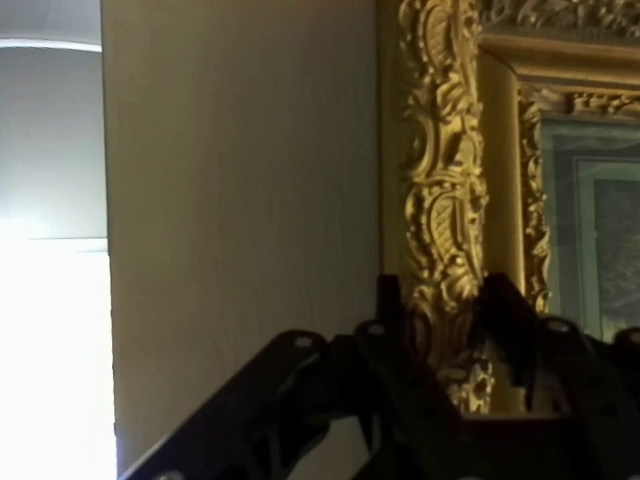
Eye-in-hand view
Query: From where the camera stands, is the point at (411, 99) or the point at (278, 344) closer?
Result: the point at (278, 344)
Query: Guess how far the point at (472, 397) is from the lens. (in centimeters)
Result: ~14.2 cm
Query: What is the depth separation between the point at (380, 365) and the point at (92, 392), the farther of the two (centimeters)?
Result: ~151.0 cm
Query: Identify the one closer to the camera: the point at (163, 412) or the point at (70, 348).
Result: the point at (163, 412)
